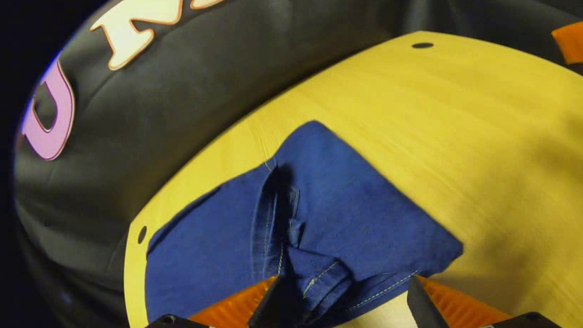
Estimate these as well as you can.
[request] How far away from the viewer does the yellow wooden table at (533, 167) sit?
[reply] 10.8 cm
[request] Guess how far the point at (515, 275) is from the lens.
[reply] 7.3 cm
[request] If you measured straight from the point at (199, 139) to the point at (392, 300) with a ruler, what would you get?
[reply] 51.0 cm
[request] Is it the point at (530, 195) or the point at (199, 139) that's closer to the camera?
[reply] the point at (530, 195)
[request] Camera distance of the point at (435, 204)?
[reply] 14.7 cm
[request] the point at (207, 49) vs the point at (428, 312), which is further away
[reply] the point at (207, 49)
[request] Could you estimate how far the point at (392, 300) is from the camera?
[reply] 11.5 cm
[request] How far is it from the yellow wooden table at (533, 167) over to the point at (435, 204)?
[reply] 10.3 cm
